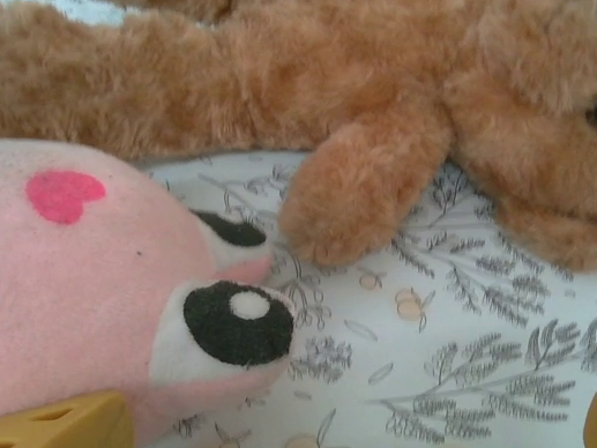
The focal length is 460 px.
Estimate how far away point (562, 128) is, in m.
0.174
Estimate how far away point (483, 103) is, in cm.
17.9
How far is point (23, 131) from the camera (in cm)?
16.4
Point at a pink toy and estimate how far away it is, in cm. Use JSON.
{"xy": [125, 291], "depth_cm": 9.6}
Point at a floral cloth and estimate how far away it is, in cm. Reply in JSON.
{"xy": [430, 403], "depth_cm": 15.5}
